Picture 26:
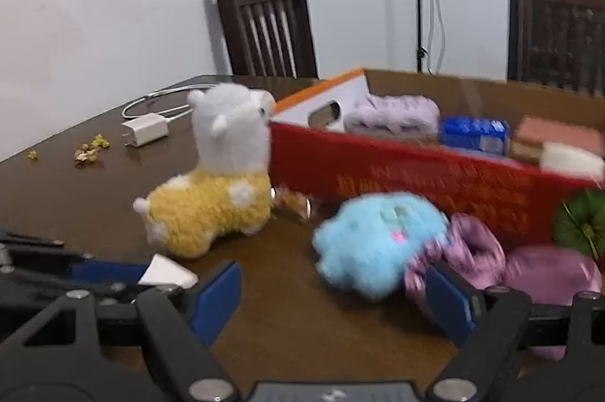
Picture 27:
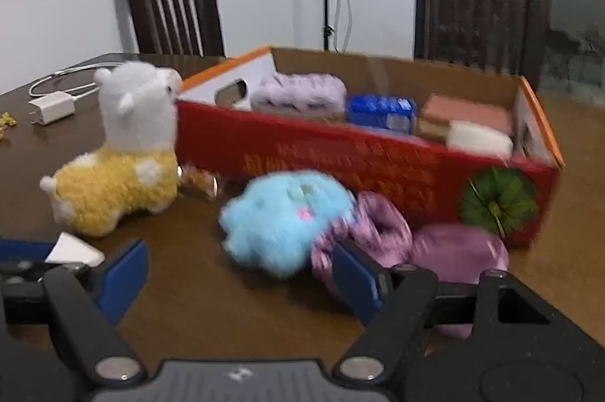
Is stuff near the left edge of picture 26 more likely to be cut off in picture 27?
yes

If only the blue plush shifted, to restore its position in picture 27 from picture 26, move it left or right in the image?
left

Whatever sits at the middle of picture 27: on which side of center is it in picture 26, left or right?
right

